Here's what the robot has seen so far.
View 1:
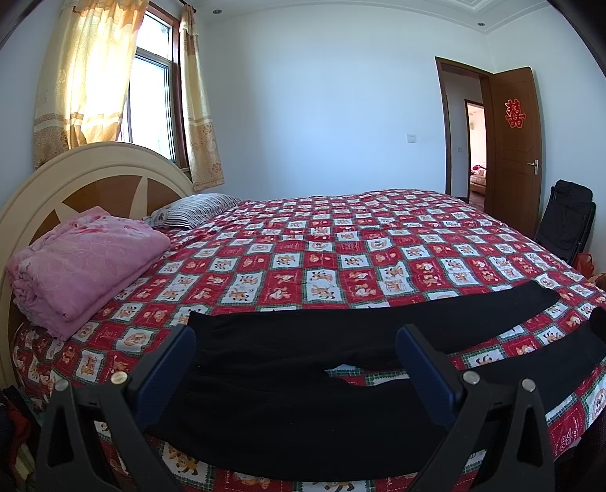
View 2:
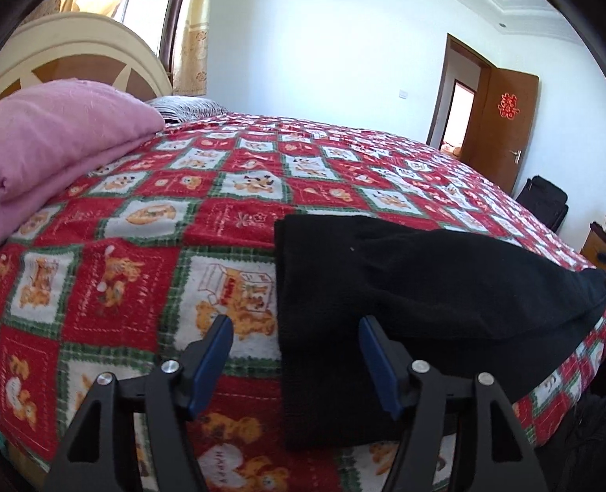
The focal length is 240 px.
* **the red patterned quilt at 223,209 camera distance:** 22.4 centimeters
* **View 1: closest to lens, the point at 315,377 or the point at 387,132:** the point at 315,377
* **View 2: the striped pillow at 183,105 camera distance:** 84.6 centimeters
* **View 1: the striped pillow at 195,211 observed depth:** 120.2 centimeters
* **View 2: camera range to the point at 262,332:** 13.0 centimeters
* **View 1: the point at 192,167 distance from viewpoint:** 167.4 centimeters
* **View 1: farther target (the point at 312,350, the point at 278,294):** the point at 278,294
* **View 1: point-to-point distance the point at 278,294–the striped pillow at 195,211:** 90.5 centimeters
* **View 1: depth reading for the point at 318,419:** 23.1 centimeters
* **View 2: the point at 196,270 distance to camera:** 15.2 centimeters
